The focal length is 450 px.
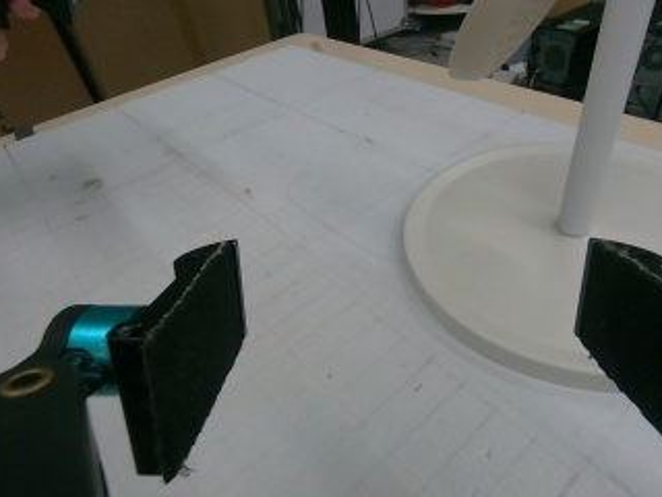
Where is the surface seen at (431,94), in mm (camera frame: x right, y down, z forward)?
(106, -161, 464)

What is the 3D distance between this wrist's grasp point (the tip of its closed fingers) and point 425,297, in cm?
14.0

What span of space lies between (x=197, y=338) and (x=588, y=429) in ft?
0.590

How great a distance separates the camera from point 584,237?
255 millimetres

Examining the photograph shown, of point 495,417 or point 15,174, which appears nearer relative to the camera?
point 495,417

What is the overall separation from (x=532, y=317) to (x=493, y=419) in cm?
5.5

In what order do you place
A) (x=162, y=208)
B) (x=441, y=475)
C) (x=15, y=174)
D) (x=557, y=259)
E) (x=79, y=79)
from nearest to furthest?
1. (x=441, y=475)
2. (x=557, y=259)
3. (x=162, y=208)
4. (x=15, y=174)
5. (x=79, y=79)

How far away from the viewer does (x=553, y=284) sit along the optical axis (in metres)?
0.232

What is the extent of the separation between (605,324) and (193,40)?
6.251 feet

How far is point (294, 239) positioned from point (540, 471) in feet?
0.662

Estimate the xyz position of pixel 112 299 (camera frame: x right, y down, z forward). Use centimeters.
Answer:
(-13.9, 3.2, 29.7)

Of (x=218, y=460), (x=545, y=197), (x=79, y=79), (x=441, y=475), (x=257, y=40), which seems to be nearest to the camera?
(x=441, y=475)

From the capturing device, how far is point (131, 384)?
6.6 cm

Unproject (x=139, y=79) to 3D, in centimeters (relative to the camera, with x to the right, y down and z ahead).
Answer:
(-68.3, -60.6, 165.9)

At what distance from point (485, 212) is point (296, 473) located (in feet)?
0.623

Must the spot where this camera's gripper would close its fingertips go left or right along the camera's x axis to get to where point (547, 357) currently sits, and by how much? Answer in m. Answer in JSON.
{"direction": "right", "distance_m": 0.083}

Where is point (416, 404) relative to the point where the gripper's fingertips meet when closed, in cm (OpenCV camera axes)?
(2.3, 6.6, 9.5)

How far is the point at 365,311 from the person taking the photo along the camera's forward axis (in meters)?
0.254

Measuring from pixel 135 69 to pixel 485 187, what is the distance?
165.7 cm

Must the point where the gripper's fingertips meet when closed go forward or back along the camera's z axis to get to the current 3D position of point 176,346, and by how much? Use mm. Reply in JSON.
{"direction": "back", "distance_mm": 38}

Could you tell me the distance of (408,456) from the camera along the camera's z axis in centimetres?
18.9

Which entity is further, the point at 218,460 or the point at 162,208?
the point at 162,208

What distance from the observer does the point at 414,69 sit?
1.739 ft

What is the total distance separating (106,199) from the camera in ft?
1.295

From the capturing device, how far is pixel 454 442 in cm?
19.1

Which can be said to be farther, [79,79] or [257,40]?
[257,40]

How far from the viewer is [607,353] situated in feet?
0.293
